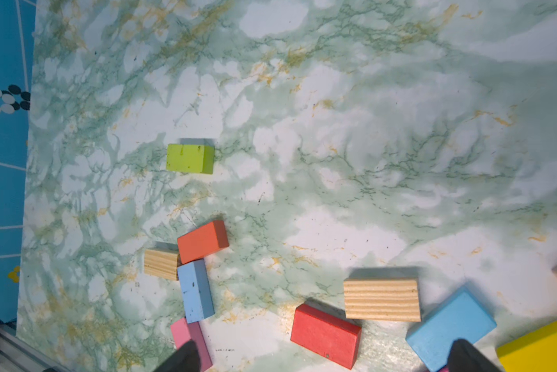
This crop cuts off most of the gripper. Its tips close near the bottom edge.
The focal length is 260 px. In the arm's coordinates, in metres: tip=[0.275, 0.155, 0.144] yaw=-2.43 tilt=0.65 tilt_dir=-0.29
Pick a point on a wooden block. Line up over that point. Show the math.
Wooden block: at (377, 300)
Spot straight below the gripper: (376, 286)
Error right in the image: about 0.000 m
Error up in the image: about -0.009 m
Image right, in the arm's axes = (cos(yaw), sin(yaw)) = (cos(-2.43), sin(-2.43)) = (-0.757, -0.653)
Image up, in the arm's axes = (-sin(yaw), cos(yaw)) = (0.653, -0.757)
Move = error right * image right + error up * image up = 0.000 * (-0.757, -0.653) + (-0.009) * (0.653, -0.757) = (-0.006, 0.007) m
New position = tip + move = (0.275, 0.155) + (-0.006, 0.007) = (0.269, 0.162) m
Distance to move = sqrt((-0.006)^2 + 0.007^2) = 0.009 m
Already lined up (within 0.02 m)? 0.009 < 0.02, so yes
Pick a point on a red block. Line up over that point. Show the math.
Red block: at (325, 334)
Spot straight below the gripper: (376, 286)
Error right in the image: about -0.043 m
Error up in the image: about -0.041 m
Image right, in the arm's axes = (cos(yaw), sin(yaw)) = (cos(-2.43), sin(-2.43)) = (-0.757, -0.653)
Image up, in the arm's axes = (-sin(yaw), cos(yaw)) = (0.653, -0.757)
Move = error right * image right + error up * image up = -0.043 * (-0.757, -0.653) + (-0.041) * (0.653, -0.757) = (0.006, 0.059) m
New position = tip + move = (0.275, 0.155) + (0.006, 0.059) = (0.281, 0.214) m
Distance to move = sqrt(0.006^2 + 0.059^2) = 0.059 m
Already lined up (within 0.02 m)? 0.059 >= 0.02, so no
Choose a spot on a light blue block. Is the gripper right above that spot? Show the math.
Light blue block: at (460, 319)
Spot straight below the gripper: (376, 286)
Error right in the image: about 0.057 m
Error up in the image: about -0.016 m
Image right, in the arm's axes = (cos(yaw), sin(yaw)) = (cos(-2.43), sin(-2.43)) = (-0.757, -0.653)
Image up, in the arm's axes = (-sin(yaw), cos(yaw)) = (0.653, -0.757)
Move = error right * image right + error up * image up = 0.057 * (-0.757, -0.653) + (-0.016) * (0.653, -0.757) = (-0.054, -0.025) m
New position = tip + move = (0.275, 0.155) + (-0.054, -0.025) = (0.221, 0.130) m
Distance to move = sqrt((-0.054)^2 + (-0.025)^2) = 0.060 m
Lined up (within 0.02 m)? 0.060 >= 0.02, so no
